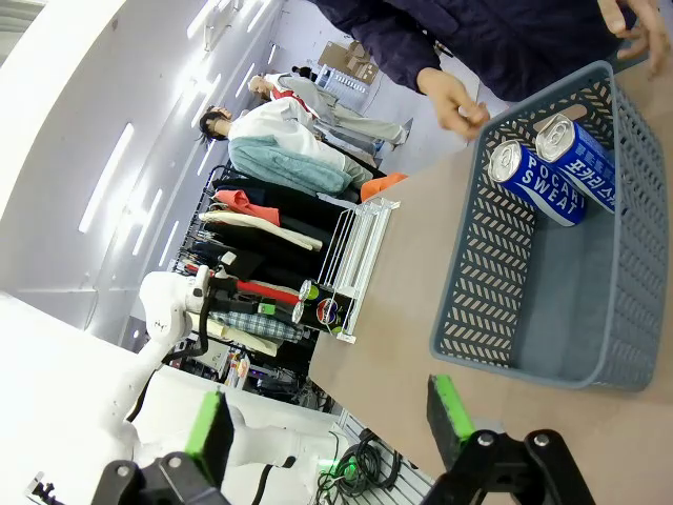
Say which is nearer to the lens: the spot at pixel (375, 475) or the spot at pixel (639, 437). The spot at pixel (639, 437).
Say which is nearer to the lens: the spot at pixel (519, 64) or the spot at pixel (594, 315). The spot at pixel (594, 315).
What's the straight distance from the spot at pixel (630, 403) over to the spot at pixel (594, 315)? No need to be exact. Approx. 11 centimeters.
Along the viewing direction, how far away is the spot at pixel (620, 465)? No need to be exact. Approx. 26 centimeters.
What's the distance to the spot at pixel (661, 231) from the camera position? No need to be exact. Approx. 27 centimeters.
